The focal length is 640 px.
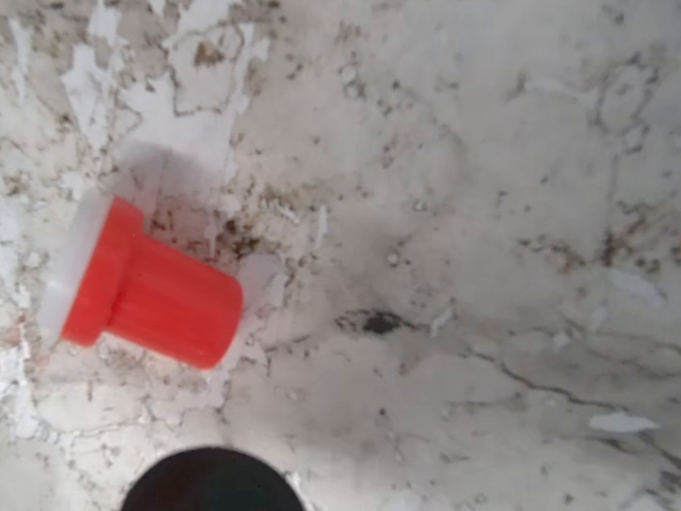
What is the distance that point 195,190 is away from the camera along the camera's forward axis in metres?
0.124

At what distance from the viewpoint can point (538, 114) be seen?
0.129 m

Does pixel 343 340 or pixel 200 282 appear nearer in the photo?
pixel 200 282

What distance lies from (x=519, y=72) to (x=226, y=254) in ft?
0.203

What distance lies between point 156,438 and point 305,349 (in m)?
0.037

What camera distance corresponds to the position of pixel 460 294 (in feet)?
0.438

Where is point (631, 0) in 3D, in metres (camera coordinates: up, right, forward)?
(0.041, 0.048, 0.127)

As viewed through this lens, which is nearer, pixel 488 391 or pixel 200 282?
pixel 200 282

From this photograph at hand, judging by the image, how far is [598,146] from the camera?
0.430 ft

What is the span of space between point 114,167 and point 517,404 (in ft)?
0.301

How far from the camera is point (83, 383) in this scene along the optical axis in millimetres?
129

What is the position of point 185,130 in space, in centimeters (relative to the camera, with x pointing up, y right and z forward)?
(2.3, -3.1, 12.2)

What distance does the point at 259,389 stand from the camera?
13.3 cm

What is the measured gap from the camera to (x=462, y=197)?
0.426 ft

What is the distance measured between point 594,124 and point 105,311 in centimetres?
9.3

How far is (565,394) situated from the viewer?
0.139m

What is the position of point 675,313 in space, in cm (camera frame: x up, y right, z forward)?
(-1.1, 6.1, 13.9)

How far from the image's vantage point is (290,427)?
5.31 inches

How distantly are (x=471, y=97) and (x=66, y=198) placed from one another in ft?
0.262

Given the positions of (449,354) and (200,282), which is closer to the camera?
(200,282)
